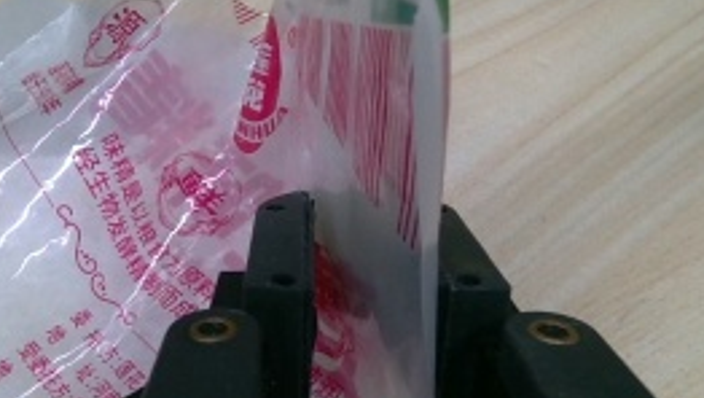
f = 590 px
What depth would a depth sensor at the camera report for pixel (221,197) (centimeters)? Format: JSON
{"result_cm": 13.4}

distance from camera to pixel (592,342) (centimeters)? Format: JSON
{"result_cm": 7.3}

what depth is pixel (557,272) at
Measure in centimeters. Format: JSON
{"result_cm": 13.1}

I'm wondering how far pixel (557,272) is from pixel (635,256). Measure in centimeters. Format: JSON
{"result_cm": 1.8}

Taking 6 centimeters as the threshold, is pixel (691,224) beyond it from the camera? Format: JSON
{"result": true}

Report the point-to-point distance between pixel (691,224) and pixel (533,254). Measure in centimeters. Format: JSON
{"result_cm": 3.7}

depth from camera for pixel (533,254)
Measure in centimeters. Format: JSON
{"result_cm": 13.3}

